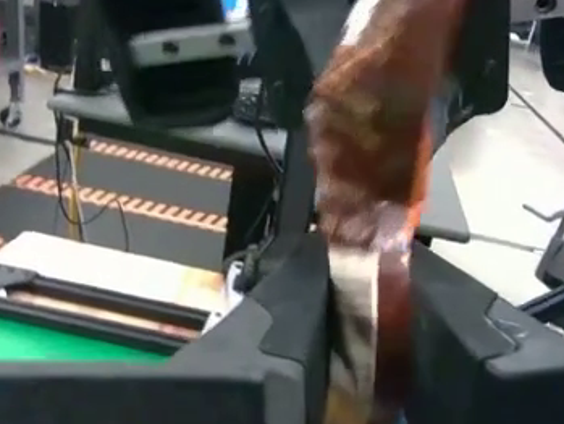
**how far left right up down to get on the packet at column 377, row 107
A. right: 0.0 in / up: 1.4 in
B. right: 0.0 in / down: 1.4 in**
A

